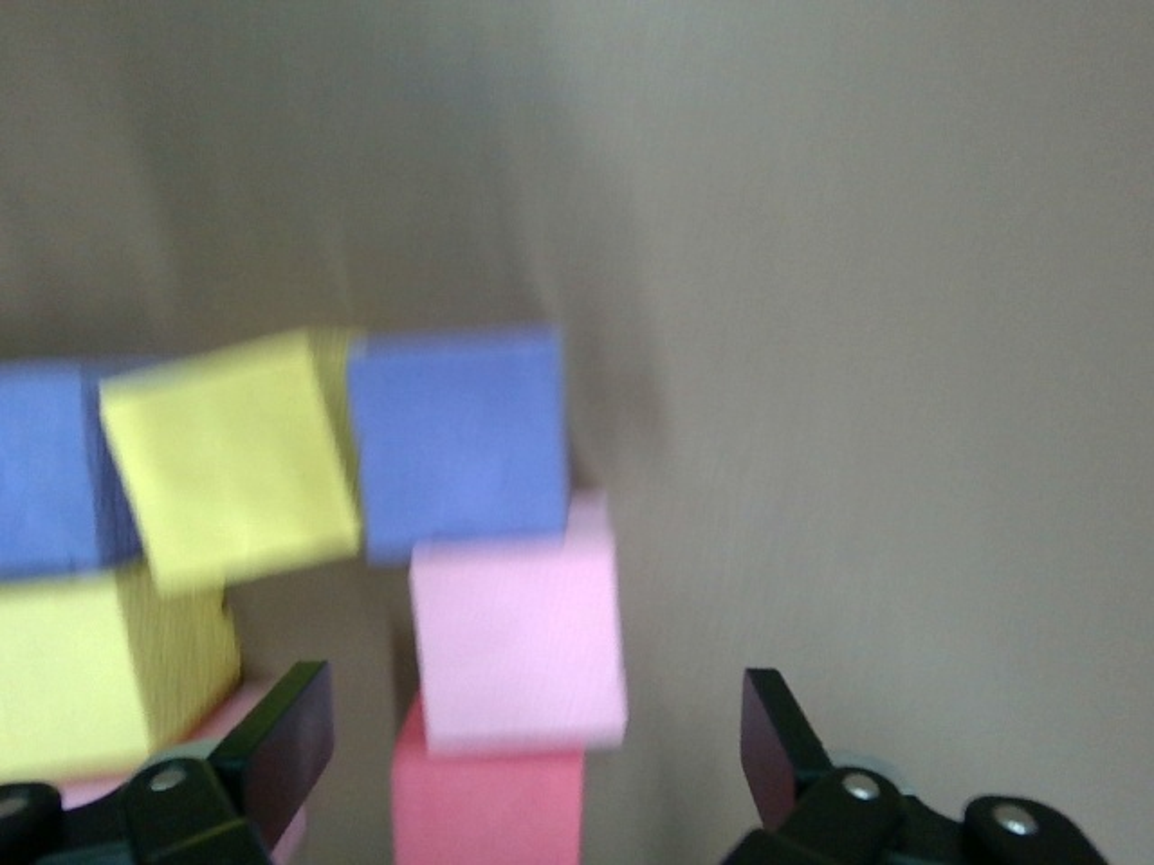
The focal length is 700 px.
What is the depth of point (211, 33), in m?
0.237
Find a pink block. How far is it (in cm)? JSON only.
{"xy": [462, 810], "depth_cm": 20.8}
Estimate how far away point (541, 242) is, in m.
0.246
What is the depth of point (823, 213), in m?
0.244
